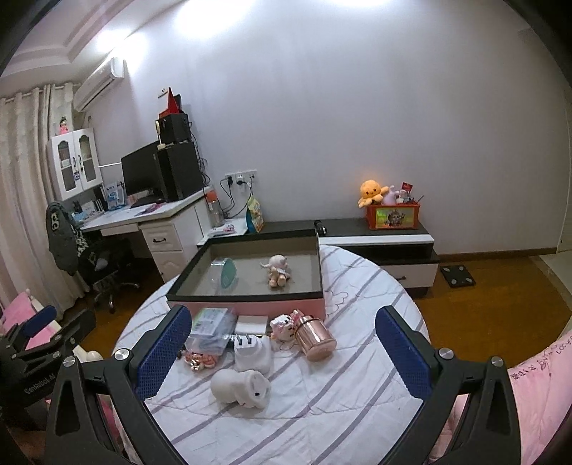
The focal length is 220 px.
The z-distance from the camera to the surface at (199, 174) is 143.6 centimeters.
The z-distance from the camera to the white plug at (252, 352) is 25.3 centimeters.
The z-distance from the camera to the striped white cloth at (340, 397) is 20.9 centimeters.
